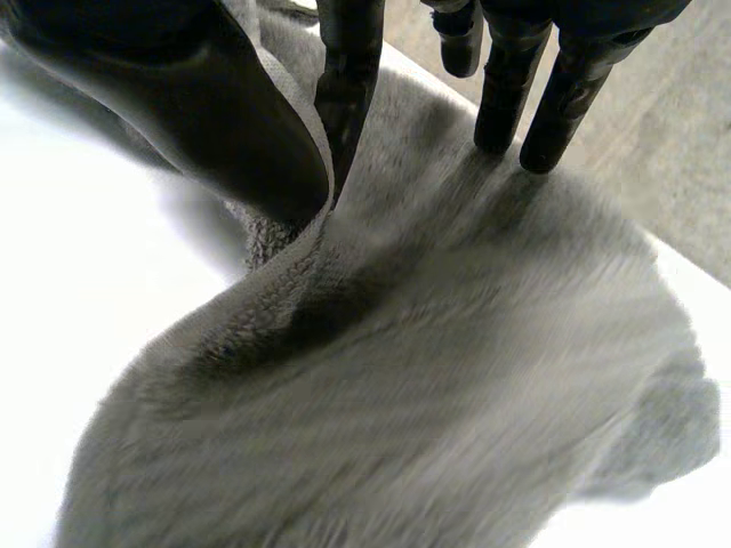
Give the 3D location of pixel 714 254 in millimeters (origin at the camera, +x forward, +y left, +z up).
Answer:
(578, -458, 21)

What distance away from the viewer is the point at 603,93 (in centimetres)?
64.5

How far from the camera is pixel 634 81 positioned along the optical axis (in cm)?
61.7

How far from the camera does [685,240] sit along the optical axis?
1.962 feet

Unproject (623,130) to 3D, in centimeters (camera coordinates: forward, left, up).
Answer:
(63.4, -37.2, 19.9)

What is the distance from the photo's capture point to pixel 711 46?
556mm

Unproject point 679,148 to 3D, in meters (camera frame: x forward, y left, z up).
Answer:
(0.591, -0.421, 0.161)

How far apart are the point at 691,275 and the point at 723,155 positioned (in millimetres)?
157

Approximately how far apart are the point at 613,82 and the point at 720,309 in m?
0.340

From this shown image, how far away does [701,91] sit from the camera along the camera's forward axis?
567mm

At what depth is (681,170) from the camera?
0.592 m

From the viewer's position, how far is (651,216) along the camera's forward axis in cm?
62.3

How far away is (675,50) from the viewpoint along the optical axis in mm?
581

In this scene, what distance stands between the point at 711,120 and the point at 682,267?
0.624ft

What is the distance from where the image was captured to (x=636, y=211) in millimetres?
635
